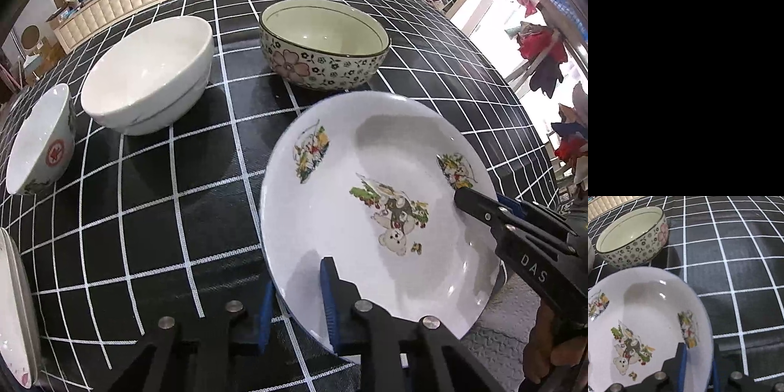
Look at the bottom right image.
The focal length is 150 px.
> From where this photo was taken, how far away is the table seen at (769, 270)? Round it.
6 inches
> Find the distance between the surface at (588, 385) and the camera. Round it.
4 inches
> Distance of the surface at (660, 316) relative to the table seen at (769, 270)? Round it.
5 inches
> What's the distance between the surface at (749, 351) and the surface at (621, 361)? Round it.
5 inches
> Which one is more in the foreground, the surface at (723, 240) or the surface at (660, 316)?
the surface at (660, 316)
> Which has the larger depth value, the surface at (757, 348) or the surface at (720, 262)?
the surface at (720, 262)
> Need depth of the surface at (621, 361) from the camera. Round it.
5 inches
